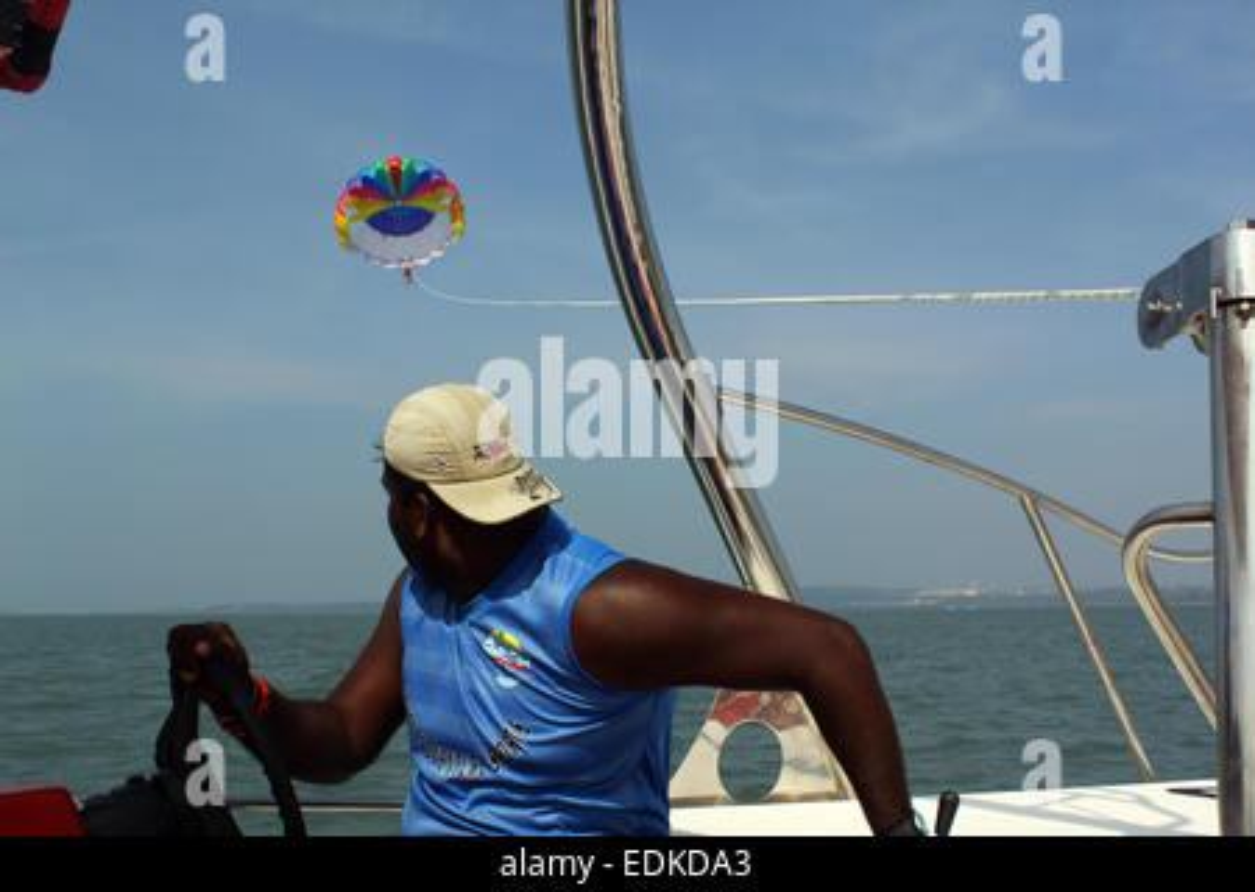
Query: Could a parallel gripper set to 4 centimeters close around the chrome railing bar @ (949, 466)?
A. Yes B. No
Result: A
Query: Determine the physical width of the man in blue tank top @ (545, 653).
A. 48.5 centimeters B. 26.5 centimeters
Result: A
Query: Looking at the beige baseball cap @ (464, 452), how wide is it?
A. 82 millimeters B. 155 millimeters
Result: B
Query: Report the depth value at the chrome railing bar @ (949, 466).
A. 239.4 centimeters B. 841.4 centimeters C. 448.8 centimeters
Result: C
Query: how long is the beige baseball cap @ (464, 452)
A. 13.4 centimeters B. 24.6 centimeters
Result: B
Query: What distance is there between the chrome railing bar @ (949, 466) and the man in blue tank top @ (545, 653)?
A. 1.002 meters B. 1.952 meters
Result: B
